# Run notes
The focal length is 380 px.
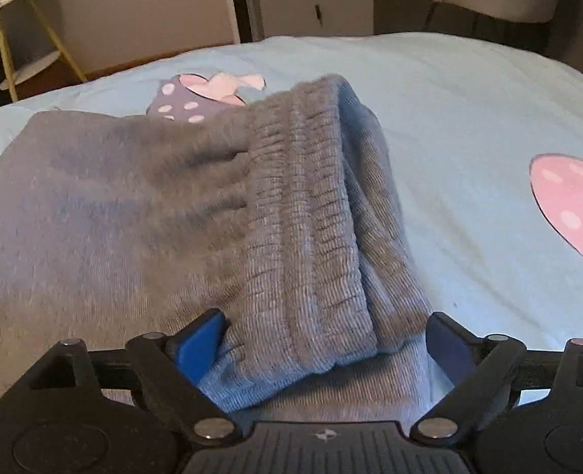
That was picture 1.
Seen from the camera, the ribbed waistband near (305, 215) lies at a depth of 158 millimeters.
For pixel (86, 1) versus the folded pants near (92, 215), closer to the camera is the folded pants near (92, 215).
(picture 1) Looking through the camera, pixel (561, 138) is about 272 millimeters away.
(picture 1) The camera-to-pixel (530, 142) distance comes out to 271 millimeters.
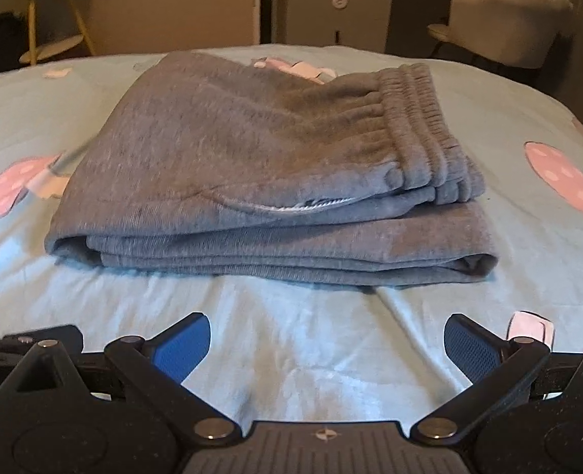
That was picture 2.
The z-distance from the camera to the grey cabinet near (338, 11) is 1226 millimeters.
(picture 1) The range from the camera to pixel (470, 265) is 205 millimeters.
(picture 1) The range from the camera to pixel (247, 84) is 383 millimeters.
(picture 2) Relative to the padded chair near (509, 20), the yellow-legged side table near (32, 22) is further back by 339 millimeters.
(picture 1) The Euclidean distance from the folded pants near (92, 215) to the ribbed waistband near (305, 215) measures 145 millimeters.
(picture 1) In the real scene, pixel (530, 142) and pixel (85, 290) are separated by 346 millimeters, point to point.
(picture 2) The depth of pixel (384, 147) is 268 millimeters.
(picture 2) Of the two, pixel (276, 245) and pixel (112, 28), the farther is pixel (112, 28).
